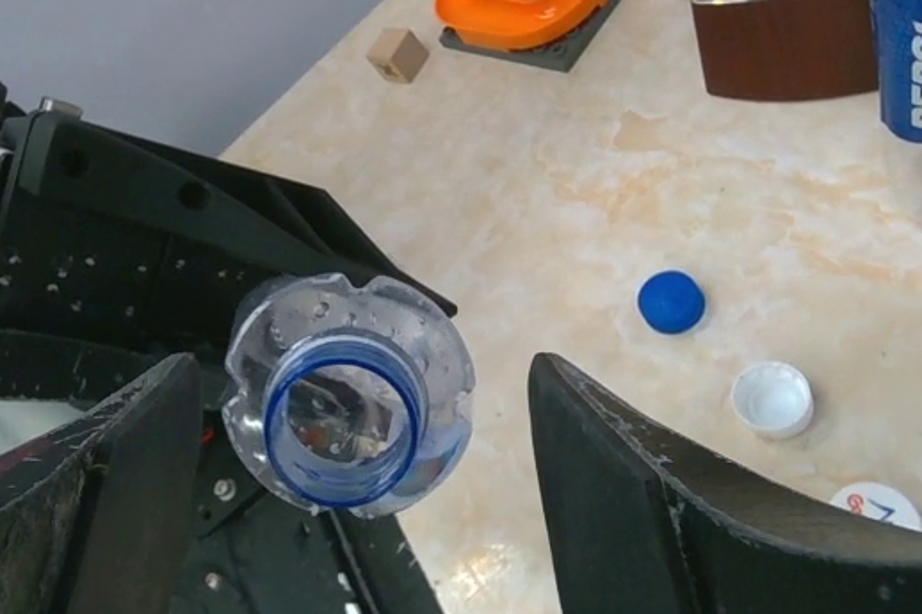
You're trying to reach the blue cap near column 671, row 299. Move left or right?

right

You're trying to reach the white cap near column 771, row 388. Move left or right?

right

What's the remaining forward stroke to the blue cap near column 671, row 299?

14.7 cm

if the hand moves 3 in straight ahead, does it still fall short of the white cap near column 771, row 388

yes

